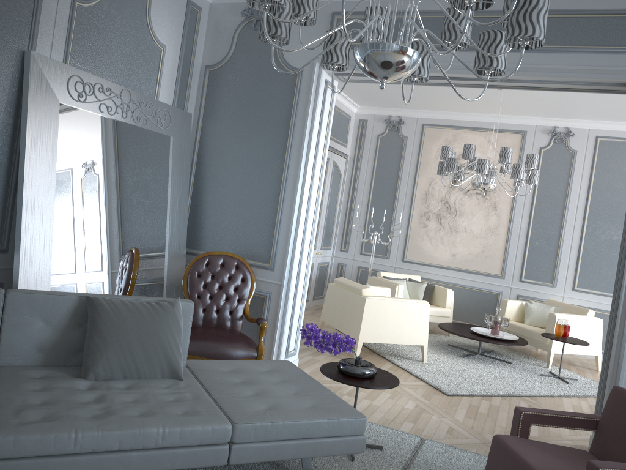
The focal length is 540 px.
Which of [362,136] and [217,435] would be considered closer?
[217,435]

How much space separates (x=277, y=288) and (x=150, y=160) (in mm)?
1238

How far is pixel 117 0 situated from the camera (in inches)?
130

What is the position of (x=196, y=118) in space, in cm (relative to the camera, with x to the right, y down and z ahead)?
(-89, -82, 415)

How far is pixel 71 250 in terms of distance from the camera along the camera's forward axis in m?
3.05

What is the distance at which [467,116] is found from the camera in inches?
273

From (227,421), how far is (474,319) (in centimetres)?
537

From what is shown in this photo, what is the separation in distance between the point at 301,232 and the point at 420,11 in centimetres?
167

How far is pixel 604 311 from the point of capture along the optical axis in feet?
20.6

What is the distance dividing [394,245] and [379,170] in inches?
40.7

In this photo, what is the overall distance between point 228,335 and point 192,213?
3.55 ft

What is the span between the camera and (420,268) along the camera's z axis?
709 centimetres

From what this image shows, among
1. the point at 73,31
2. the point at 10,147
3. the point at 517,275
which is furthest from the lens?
the point at 517,275

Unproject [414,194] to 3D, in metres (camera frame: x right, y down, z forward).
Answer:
(1.34, -0.40, 7.15)

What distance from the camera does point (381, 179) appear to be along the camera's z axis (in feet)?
24.1

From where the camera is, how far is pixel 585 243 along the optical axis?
6.37 meters

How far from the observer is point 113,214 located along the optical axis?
334 cm

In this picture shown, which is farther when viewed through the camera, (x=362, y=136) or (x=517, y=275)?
(x=362, y=136)

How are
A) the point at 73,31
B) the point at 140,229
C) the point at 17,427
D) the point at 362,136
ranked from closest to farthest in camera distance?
the point at 17,427, the point at 73,31, the point at 140,229, the point at 362,136

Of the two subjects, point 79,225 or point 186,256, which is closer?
point 79,225

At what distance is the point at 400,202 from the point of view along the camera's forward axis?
7.23 metres

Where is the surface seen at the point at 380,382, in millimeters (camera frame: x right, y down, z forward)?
(338, 783, 2711)

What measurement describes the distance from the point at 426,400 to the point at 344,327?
4.01 ft
